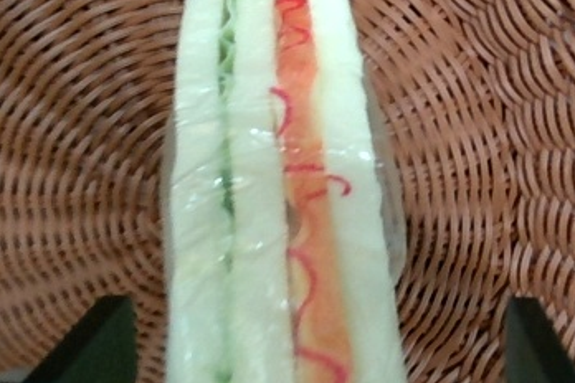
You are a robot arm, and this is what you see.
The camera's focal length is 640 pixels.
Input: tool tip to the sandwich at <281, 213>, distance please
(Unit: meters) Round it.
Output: 0.04 meters
